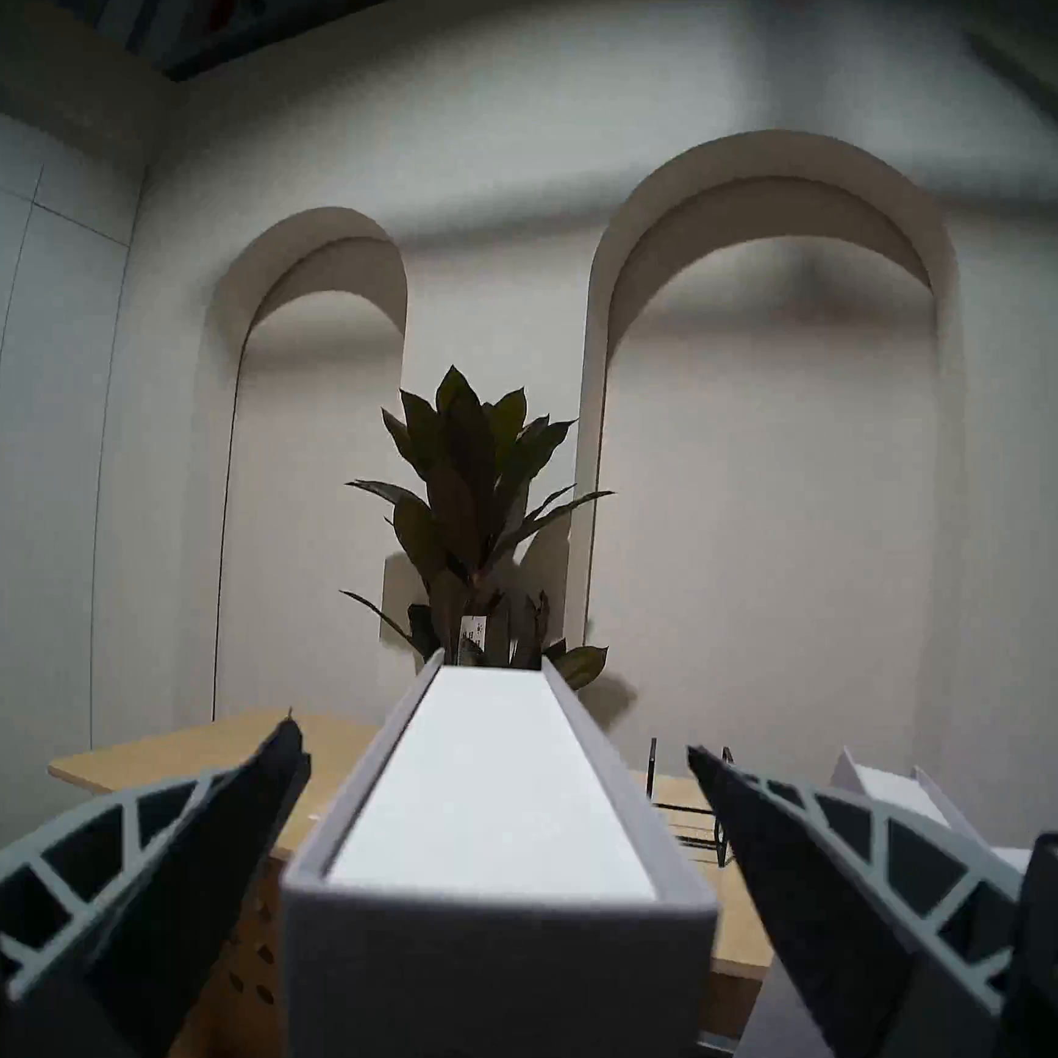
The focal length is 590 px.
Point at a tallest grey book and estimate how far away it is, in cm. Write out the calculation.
Position in the image: (496, 965)
Edge pixels: (282, 931), (715, 931)
Size in the image = 715 − 282 = 433 px
True size ≈ 5.0 cm
Depth = focal length × true size ÷ size in the image = 590 × 5.0 ÷ 433 = 6.8 cm
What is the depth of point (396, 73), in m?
1.547
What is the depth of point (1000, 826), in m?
1.015
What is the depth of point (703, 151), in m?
1.257
